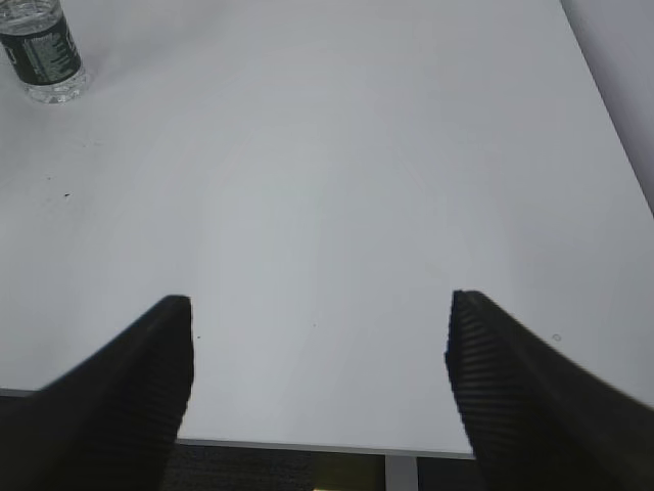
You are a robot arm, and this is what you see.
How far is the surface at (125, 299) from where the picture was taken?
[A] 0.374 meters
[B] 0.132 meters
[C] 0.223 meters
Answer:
[A] 0.374 meters
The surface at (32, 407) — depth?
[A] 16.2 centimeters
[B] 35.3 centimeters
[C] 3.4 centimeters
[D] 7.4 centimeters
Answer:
[D] 7.4 centimeters
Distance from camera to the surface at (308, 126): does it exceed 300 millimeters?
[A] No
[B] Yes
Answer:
[B] Yes
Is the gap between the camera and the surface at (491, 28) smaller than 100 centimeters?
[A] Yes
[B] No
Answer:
[A] Yes
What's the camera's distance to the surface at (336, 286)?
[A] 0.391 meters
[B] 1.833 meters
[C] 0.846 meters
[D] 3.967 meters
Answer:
[A] 0.391 meters
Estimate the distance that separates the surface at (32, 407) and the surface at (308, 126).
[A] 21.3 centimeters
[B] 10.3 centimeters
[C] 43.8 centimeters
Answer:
[C] 43.8 centimeters
